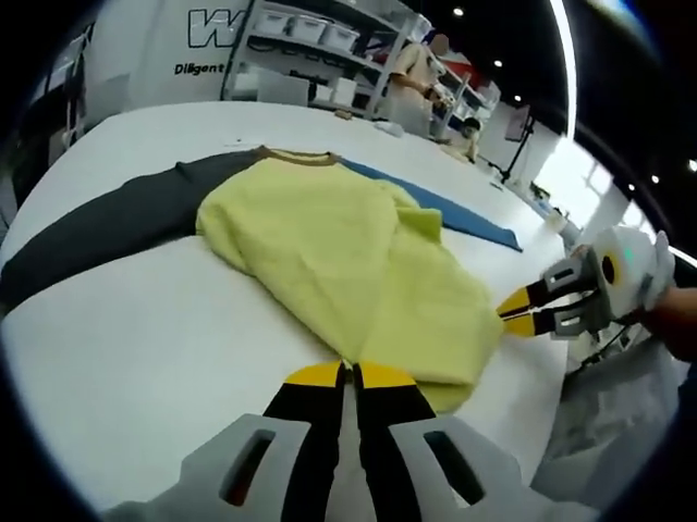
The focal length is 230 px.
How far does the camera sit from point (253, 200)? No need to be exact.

Approx. 19 cm.

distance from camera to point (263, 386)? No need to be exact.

Approx. 10 cm.

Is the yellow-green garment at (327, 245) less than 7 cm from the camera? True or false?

False.

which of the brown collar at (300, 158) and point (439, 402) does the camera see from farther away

The brown collar at (300, 158).

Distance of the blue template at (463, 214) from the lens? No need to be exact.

Approx. 41 cm.

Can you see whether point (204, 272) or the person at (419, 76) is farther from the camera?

The person at (419, 76).

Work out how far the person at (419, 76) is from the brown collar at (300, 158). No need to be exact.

Approx. 140 cm.

